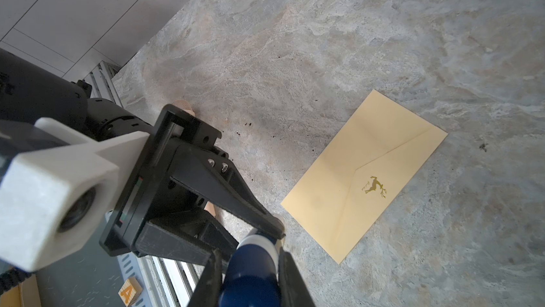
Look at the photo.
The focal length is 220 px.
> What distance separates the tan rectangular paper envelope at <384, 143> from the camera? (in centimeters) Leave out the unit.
31.3
